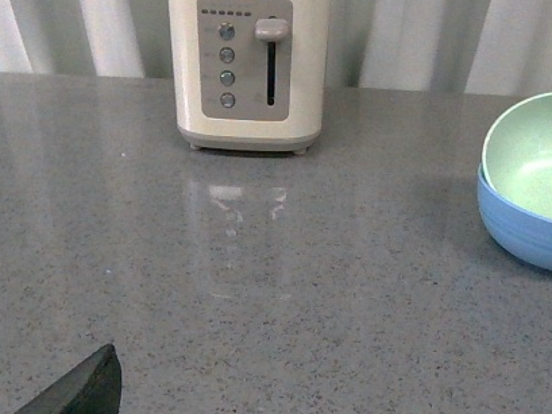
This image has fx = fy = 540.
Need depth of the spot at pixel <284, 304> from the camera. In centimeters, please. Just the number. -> 34.5
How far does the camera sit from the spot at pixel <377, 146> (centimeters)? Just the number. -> 60.0
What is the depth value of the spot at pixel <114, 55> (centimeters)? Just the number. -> 79.5
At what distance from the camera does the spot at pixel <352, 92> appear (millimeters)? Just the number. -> 792
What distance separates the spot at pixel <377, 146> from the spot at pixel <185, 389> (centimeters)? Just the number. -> 39.4
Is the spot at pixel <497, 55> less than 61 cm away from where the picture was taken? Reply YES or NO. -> NO.
